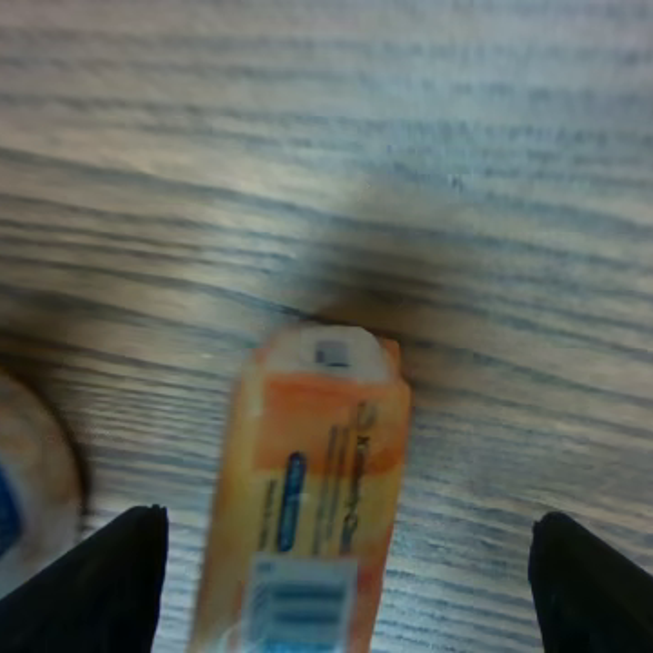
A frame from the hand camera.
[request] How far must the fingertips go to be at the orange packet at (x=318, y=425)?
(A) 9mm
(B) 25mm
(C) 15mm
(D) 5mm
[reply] B
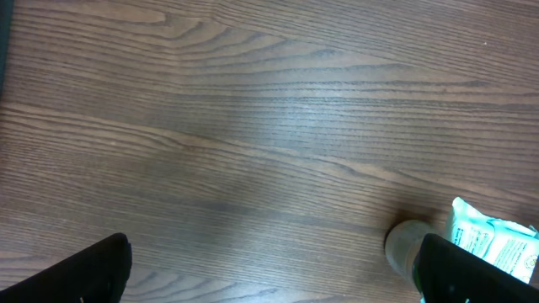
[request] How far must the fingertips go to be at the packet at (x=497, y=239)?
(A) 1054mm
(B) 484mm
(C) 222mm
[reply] C
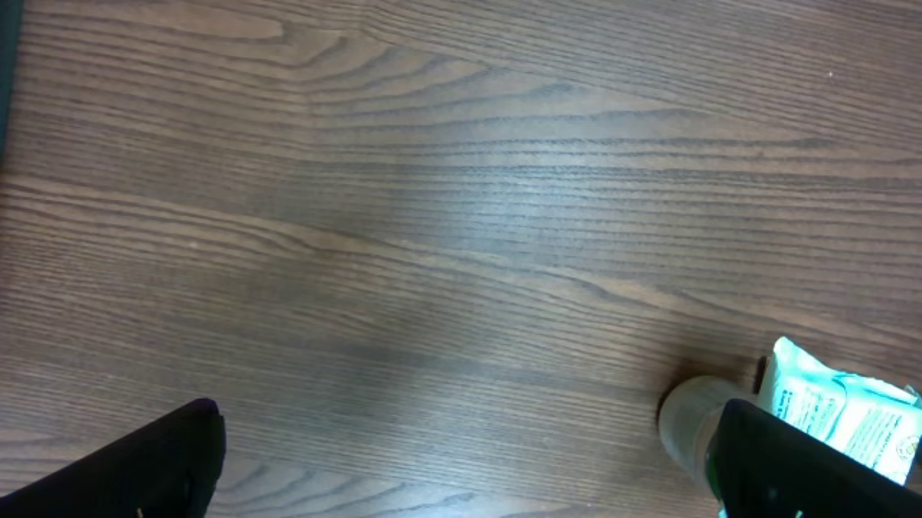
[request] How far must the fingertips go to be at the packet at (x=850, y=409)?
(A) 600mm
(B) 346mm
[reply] B
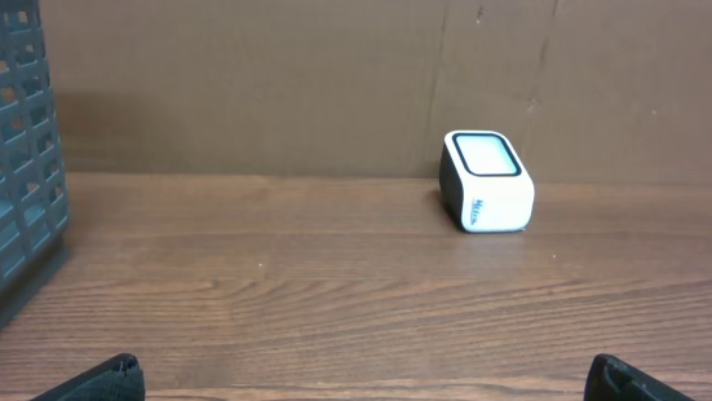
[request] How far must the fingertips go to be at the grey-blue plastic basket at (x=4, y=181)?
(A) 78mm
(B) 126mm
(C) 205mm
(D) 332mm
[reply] D
